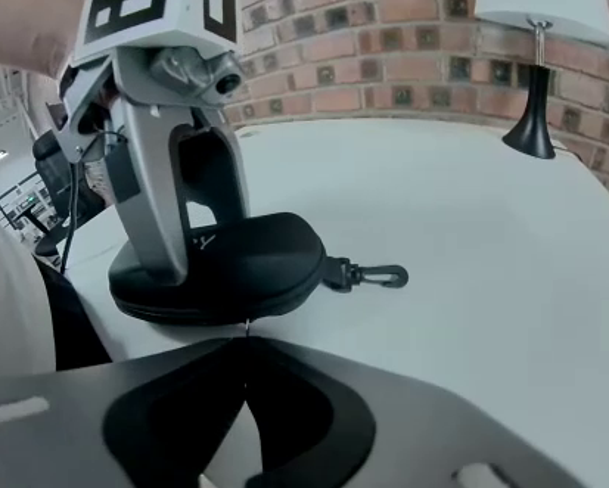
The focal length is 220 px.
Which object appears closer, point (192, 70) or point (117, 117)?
point (117, 117)

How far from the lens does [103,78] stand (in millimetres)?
61

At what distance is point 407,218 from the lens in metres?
0.212

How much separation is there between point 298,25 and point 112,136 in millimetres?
545

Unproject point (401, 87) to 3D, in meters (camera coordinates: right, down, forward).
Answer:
(0.221, -0.320, 0.413)

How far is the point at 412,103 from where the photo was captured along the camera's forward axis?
0.426 metres

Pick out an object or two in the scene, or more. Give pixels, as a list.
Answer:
- table (540, 297)

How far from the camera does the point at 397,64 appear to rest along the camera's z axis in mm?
382

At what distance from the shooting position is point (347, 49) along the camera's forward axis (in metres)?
0.395

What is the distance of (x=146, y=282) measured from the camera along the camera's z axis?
0.361 ft

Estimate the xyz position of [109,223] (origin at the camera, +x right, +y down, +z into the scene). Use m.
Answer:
(-0.320, -0.032, 0.281)

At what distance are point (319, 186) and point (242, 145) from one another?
29.2cm

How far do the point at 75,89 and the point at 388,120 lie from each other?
0.534 meters

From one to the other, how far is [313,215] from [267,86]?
0.496 metres

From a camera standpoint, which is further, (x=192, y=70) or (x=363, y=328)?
(x=363, y=328)

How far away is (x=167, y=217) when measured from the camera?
0.091 meters

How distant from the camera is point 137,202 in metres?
0.082

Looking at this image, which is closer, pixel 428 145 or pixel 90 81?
pixel 90 81
